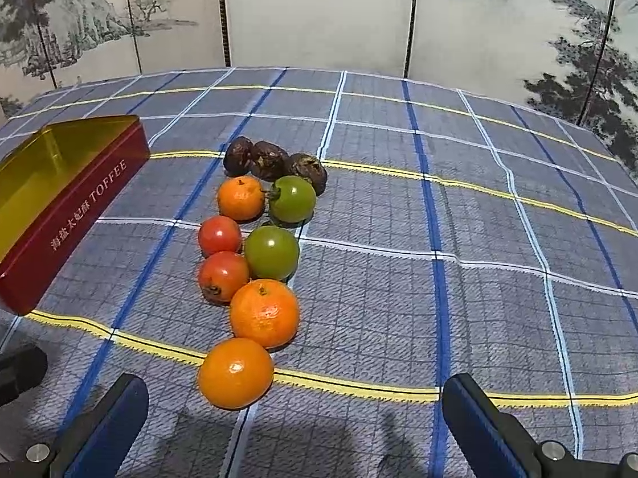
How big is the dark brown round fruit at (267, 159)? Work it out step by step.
True size ≈ 3.4 cm
Edges: (264, 180), (271, 143)
Size in the image = √((271 − 264)² + (180 − 143)²) = 38 px
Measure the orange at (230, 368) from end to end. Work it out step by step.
True size ≈ 3.4 cm
Edges: (211, 349), (259, 397)
Size in the image = √((259 − 211)² + (397 − 349)²) = 68 px
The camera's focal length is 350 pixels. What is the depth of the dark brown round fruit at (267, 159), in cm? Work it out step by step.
Distance = focal length × true size ÷ size in the image = 350 × 3.4 ÷ 38 = 31.3 cm
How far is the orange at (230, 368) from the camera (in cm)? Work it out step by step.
Distance = focal length × true size ÷ size in the image = 350 × 3.4 ÷ 68 = 17.5 cm
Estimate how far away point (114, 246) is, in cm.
26.2
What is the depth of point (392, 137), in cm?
37.3
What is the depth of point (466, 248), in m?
0.256
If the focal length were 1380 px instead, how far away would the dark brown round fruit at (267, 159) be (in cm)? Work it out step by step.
Distance = focal length × true size ÷ size in the image = 1380 × 3.4 ÷ 38 = 123.5 cm
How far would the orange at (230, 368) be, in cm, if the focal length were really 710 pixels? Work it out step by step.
Distance = focal length × true size ÷ size in the image = 710 × 3.4 ÷ 68 = 35.5 cm
